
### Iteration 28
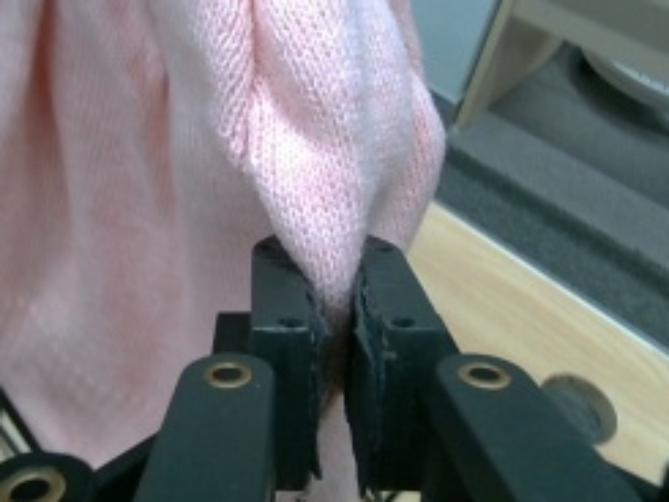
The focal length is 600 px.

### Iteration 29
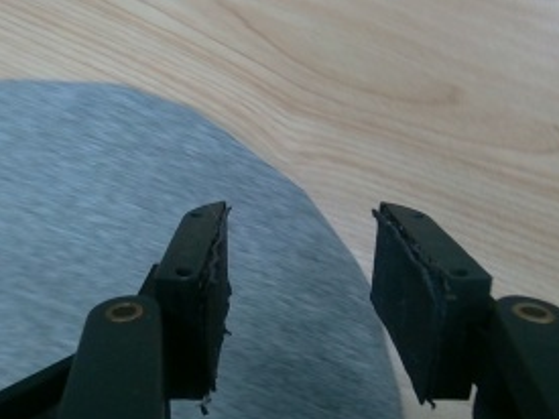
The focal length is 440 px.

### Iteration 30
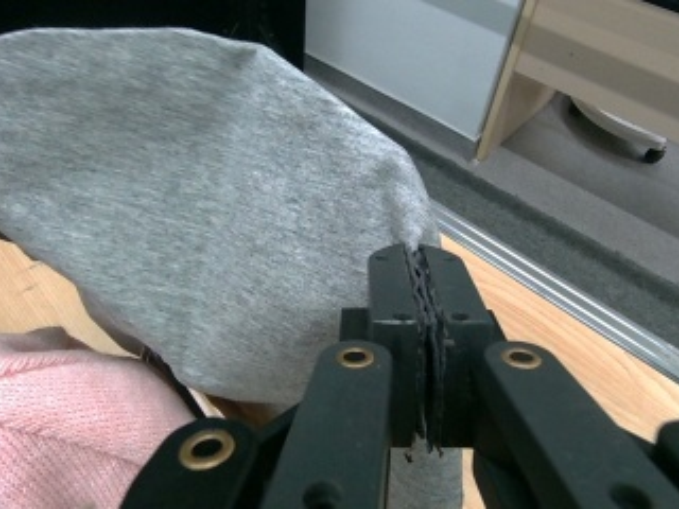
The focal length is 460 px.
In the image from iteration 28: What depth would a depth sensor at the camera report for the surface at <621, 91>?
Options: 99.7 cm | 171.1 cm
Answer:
171.1 cm
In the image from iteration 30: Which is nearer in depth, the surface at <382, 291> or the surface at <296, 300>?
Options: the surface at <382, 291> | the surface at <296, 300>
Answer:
the surface at <382, 291>
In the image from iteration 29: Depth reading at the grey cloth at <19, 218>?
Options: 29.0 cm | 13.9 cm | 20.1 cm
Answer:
13.9 cm
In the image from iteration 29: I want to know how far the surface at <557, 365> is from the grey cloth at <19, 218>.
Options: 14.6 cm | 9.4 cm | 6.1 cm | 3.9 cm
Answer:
14.6 cm
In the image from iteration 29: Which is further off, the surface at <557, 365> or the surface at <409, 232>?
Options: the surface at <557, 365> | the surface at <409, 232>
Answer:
the surface at <409, 232>
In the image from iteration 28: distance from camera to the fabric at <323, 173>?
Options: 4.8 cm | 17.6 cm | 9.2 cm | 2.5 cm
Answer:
9.2 cm
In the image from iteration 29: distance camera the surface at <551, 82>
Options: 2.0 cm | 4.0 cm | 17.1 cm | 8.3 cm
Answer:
17.1 cm
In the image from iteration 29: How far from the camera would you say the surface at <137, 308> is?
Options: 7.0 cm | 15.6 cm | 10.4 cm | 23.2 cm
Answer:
7.0 cm
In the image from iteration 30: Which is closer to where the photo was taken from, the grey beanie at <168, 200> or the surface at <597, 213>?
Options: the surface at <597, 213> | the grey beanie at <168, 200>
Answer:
the grey beanie at <168, 200>
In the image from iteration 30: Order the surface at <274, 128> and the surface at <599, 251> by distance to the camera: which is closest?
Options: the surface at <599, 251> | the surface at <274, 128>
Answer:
the surface at <274, 128>
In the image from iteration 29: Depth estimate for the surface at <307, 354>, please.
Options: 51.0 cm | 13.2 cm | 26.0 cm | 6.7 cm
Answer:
13.2 cm
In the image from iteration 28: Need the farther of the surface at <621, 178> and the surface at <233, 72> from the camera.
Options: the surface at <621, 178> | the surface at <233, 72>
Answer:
the surface at <621, 178>
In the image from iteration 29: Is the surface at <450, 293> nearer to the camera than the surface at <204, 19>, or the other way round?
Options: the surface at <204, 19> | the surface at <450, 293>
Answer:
the surface at <450, 293>
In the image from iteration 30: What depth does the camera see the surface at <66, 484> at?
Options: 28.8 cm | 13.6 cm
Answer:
13.6 cm
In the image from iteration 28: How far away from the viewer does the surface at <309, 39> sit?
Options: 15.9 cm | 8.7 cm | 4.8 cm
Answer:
8.7 cm
